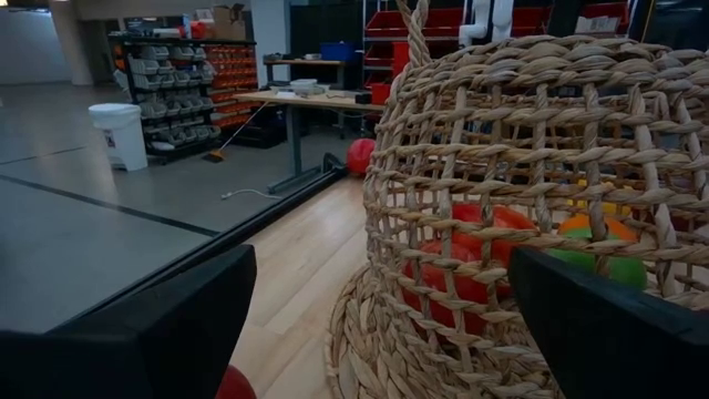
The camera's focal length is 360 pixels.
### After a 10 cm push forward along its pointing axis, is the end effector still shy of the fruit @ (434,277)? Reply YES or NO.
NO.

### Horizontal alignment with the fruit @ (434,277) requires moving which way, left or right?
Right.

